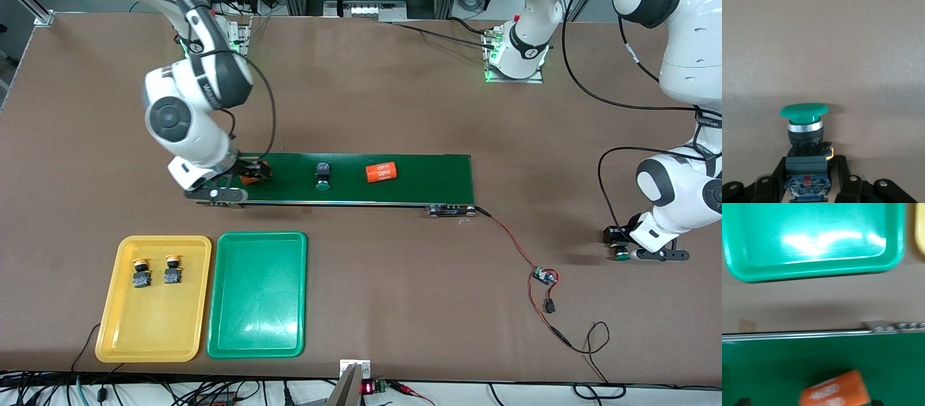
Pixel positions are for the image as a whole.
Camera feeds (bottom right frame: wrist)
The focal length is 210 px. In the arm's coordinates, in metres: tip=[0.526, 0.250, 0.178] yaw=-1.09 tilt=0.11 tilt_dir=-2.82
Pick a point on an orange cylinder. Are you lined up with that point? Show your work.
Orange cylinder: at (834, 395)
Spot straight below the gripper: (818, 356)
Error right in the image: about 0.019 m
Error up in the image: about -0.033 m
Image right, in the arm's axes = (cos(yaw), sin(yaw)) = (cos(-1.09), sin(-1.09)) = (0.462, -0.887)
Image up, in the arm's axes = (-sin(yaw), cos(yaw)) = (0.887, 0.462)
Move = error right * image right + error up * image up = 0.019 * (0.462, -0.887) + (-0.033) * (0.887, 0.462) = (-0.020, -0.032) m
New position = tip + move = (0.526, 0.250) + (-0.020, -0.032) = (0.506, 0.218) m
Distance to move = sqrt((-0.020)^2 + (-0.032)^2) = 0.038 m
Lined up (within 0.02 m)? 0.038 >= 0.02, so no
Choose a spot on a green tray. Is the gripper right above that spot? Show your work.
Green tray: at (808, 240)
Spot straight below the gripper: (818, 356)
Error right in the image: about -0.016 m
Error up in the image: about 0.158 m
Image right, in the arm's axes = (cos(yaw), sin(yaw)) = (cos(-1.09), sin(-1.09)) = (0.462, -0.887)
Image up, in the arm's axes = (-sin(yaw), cos(yaw)) = (0.887, 0.462)
Move = error right * image right + error up * image up = -0.016 * (0.462, -0.887) + 0.158 * (0.887, 0.462) = (0.133, 0.087) m
New position = tip + move = (0.526, 0.250) + (0.133, 0.087) = (0.659, 0.337) m
Distance to move = sqrt(0.133^2 + 0.087^2) = 0.159 m
Lined up (within 0.02 m)? 0.159 >= 0.02, so no
